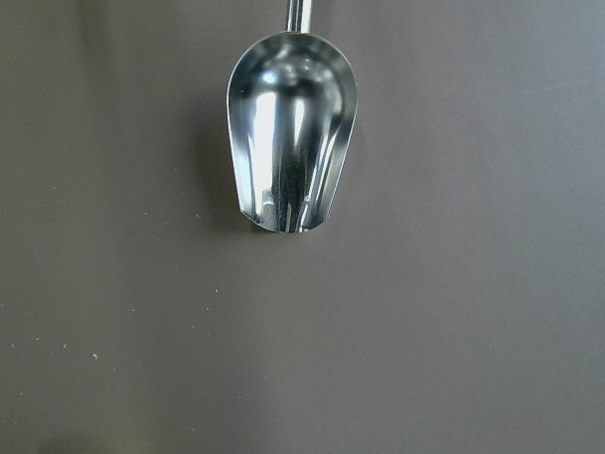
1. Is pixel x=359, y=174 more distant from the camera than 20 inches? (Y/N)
N
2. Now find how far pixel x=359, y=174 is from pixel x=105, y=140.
8.4 inches
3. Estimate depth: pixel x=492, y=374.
13.9 inches
